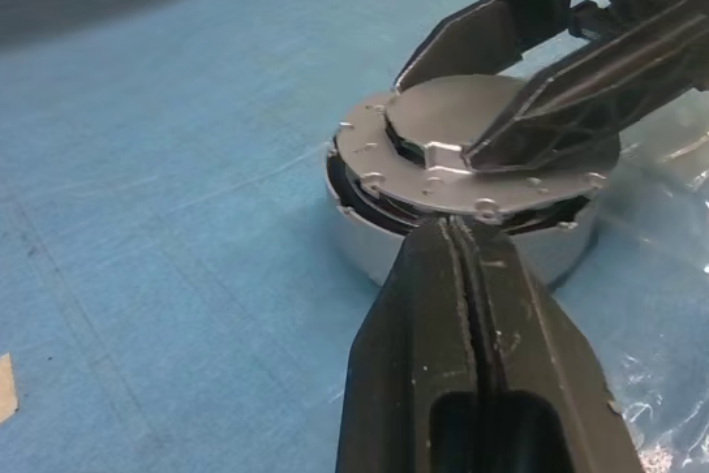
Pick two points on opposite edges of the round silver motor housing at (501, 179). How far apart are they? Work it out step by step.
Physical span ≈ 8.5 cm
Opposite edges: (326, 179), (605, 179)
Span in the image = 605 - 326 = 279 px
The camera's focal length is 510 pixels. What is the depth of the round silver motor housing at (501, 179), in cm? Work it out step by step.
Depth = focal length * physical span / span in the image = 510 * 8.5 / 279 = 15.5 cm
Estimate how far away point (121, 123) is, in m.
0.279
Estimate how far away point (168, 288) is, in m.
0.184
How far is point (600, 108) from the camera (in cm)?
13.5
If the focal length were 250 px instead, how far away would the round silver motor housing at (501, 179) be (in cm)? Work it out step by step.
Depth = focal length * physical span / span in the image = 250 * 8.5 / 279 = 7.6 cm
